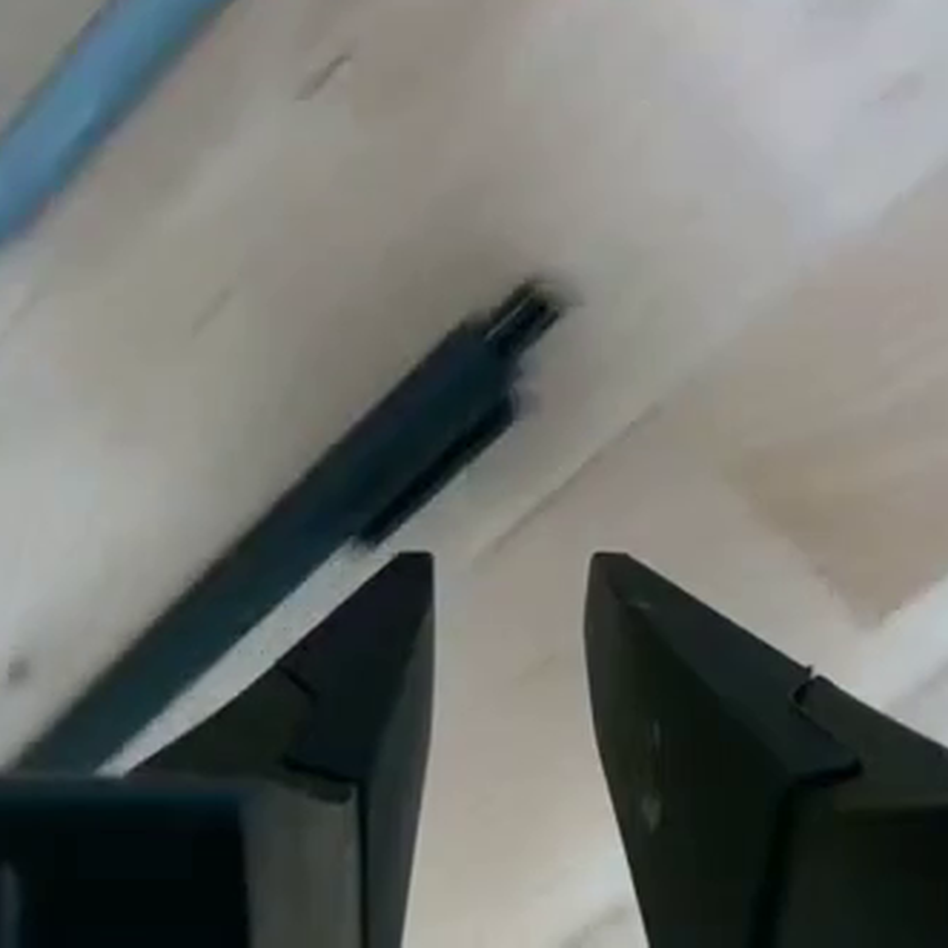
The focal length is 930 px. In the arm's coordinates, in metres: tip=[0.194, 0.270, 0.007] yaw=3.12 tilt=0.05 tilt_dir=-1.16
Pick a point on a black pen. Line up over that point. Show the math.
Black pen: pixel (353, 499)
Where the gripper would land: (507, 549)
Gap right in the picture ≈ -0.020 m
Gap up in the picture ≈ 0.008 m
Picture right, in the arm's axes = (cos(yaw), sin(yaw)) = (cos(3.12), sin(3.12)) = (-1.000, 0.022)
Picture up, in the arm's axes = (-sin(yaw), cos(yaw)) = (-0.022, -1.000)
Move = gap right * picture right + gap up * picture up = -0.020 * (-1.000, 0.022) + 0.008 * (-0.022, -1.000) = (0.020, -0.008) m
New position = tip + move = (0.194, 0.270) + (0.020, -0.008) = (0.214, 0.262) m
Length of the move = sqrt(0.020^2 + (-0.008)^2) = 0.022 m
Lined up before the move (within 0.02 m)? 0.022 >= 0.02, so no
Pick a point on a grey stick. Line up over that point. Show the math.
Grey stick: pixel (110, 81)
Where the gripper would land: (507, 549)
Gap right in the picture ≈ -0.045 m
Gap up in the picture ≈ 0.058 m
Picture right, in the arm's axes = (cos(yaw), sin(yaw)) = (cos(3.12), sin(3.12)) = (-1.000, 0.022)
Picture up, in the arm's axes = (-sin(yaw), cos(yaw)) = (-0.022, -1.000)
Move = gap right * picture right + gap up * picture up = -0.045 * (-1.000, 0.022) + 0.058 * (-0.022, -1.000) = (0.044, -0.059) m
New position = tip + move = (0.194, 0.270) + (0.044, -0.059) = (0.238, 0.211) m
Length of the move = sqrt(0.044^2 + (-0.059)^2) = 0.074 m
Lined up before the move (within 0.02 m)? 0.074 >= 0.02, so no
